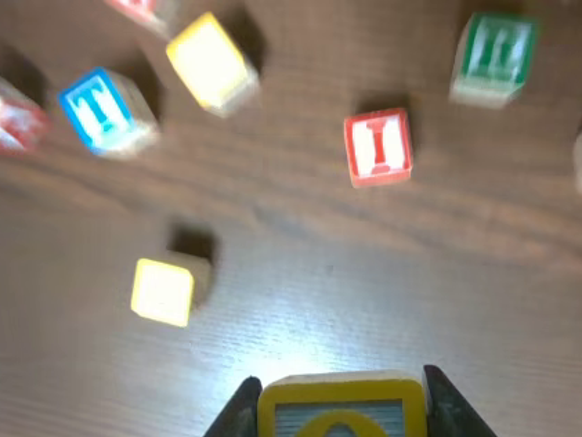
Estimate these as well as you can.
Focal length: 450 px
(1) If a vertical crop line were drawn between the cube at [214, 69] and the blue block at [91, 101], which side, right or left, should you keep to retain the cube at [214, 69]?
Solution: right
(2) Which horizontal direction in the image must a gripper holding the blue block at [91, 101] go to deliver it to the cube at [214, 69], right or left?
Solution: right
